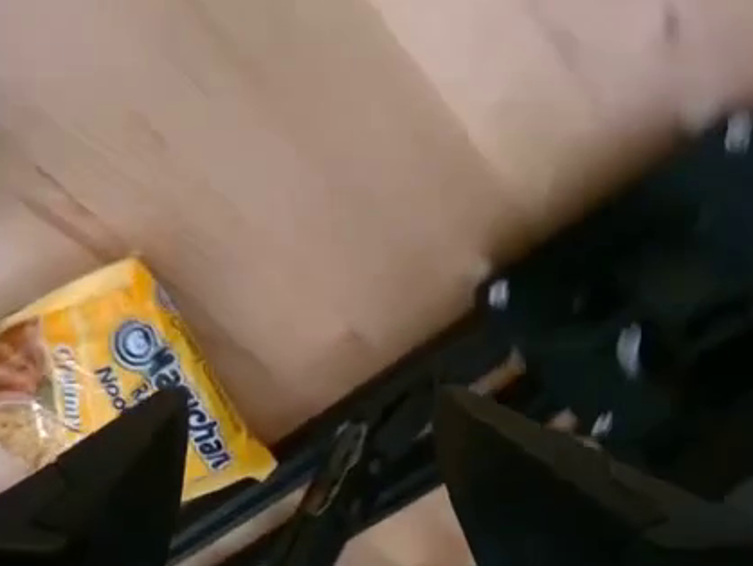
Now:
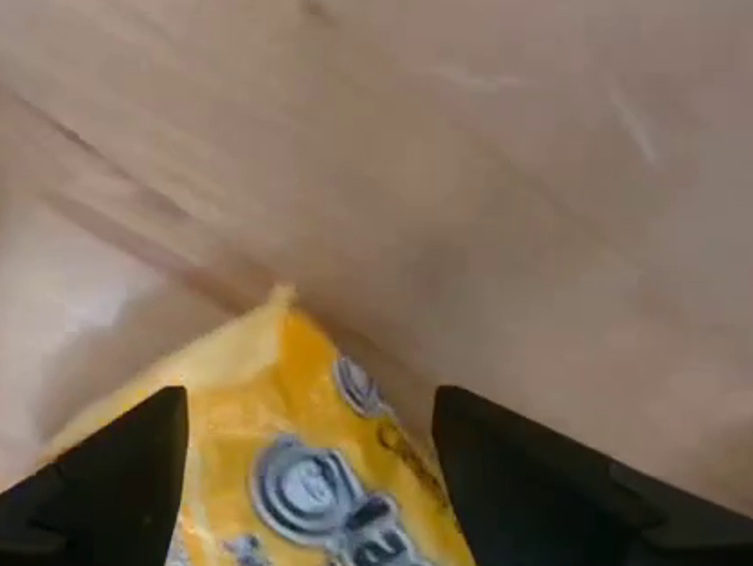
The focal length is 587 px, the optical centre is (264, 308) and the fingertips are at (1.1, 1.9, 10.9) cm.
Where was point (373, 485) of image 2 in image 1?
[167, 344]
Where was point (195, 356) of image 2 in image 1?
[88, 280]
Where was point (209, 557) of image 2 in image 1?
[85, 377]
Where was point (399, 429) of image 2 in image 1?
[179, 319]
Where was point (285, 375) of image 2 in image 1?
[132, 291]
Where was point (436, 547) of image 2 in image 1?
[195, 380]
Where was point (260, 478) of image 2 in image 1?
[115, 337]
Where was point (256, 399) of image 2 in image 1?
[117, 302]
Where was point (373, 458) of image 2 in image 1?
[168, 332]
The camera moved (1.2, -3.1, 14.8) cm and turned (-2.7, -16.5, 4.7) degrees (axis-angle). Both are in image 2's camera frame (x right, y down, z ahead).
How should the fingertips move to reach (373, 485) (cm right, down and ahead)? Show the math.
Same point in image 1: (167, 344)
Lens distortion: small
Without the rotation = (167, 344) rotated by (2.7, 16.5, -4.7) degrees = (339, 317)
Disparity in y = 317 - 485 = -168 px
Pixels from centre = 317 - 308 = 9 px
Depth = (focal length * move down - pixels from centre * move ahead) / disparity = (587 * (-3.1) - 9 * 14.8) / (-168) = (-1819.7 - 133.2) / (-168) = -1952.9 / (-168) = 11.6 cm
Right of the camera = (x - centre x) * depth / focal length = (373 - 264) * 11.6 / 587 = 2.2 cm
Down from the camera = (y - centre y) * depth / focal length = (485 - 308) * 11.6 / 587 = 3.5 cm
From the fingertips = (right, down, depth) - fingertips = (2.2, 3.5, 11.6) - (1.1, 1.9, 10.9) = (1.1, 1.6, 0.7) cm
Would the fingertips close on that exact spot? no
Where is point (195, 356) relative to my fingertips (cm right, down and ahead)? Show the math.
Same point in image 1: (88, 280)
Lens distortion: small
Without the rotation = (88, 280) rotated by (2.7, 16.5, -4.7) degrees = (259, 261)
Disparity in y = 261 - 356 = -95 px
Pixels from centre = 261 - 308 = -47 px
Depth = (focal length * move down - pixels from centre * move ahead) / disparity = (587 * (-3.1) - (-47) * 14.8) / (-95) = (-1819.7 - (-695.6)) / (-95) = -1124.1 / (-95) = 11.8 cm
Right of the camera = (x - centre x) * depth / focal length = (195 - 264) * 11.8 / 587 = -1.4 cm
Down from the camera = (y - centre y) * depth / focal length = (356 - 308) * 11.8 / 587 = 1.0 cm
From the fingertips = (right, down, depth) - fingertips = (-1.4, 1.0, 11.8) - (1.1, 1.9, 10.9) = (-2.5, -0.9, 0.9) cm
Would the fingertips close on that exact spot? maybe
